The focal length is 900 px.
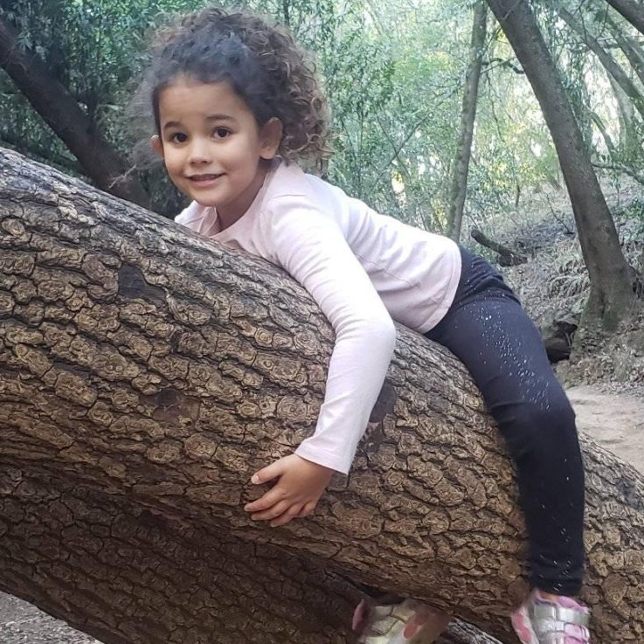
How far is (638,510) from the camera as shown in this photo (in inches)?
76.8

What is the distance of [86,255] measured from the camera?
135 cm

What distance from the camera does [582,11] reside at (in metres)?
11.8

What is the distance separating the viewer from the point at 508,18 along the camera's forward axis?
32.4 ft

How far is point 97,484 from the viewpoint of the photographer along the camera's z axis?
1.45 meters

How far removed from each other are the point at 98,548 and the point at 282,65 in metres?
1.12

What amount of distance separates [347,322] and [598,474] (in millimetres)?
744

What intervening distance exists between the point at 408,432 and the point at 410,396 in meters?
0.07

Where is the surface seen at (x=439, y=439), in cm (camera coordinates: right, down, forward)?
(22, 22, 165)

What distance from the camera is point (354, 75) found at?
31.6 ft

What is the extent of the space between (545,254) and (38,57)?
9406 millimetres

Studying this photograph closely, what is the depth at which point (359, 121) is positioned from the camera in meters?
10.2

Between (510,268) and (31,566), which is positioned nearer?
(31,566)

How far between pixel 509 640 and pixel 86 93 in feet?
18.4

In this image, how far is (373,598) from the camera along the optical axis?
2.06m

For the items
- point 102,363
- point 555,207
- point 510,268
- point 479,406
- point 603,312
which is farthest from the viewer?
point 555,207

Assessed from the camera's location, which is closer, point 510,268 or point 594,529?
point 594,529

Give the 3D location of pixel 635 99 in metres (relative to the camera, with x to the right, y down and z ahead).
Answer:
(4.52, -3.21, 12.96)

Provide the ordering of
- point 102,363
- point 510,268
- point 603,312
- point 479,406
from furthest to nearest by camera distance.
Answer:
point 510,268 → point 603,312 → point 479,406 → point 102,363

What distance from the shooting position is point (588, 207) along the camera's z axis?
33.5 ft

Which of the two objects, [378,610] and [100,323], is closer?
[100,323]

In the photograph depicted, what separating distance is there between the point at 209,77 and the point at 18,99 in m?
5.61

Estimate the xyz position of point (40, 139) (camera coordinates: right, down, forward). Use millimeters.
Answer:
(-2224, -1444, 7186)
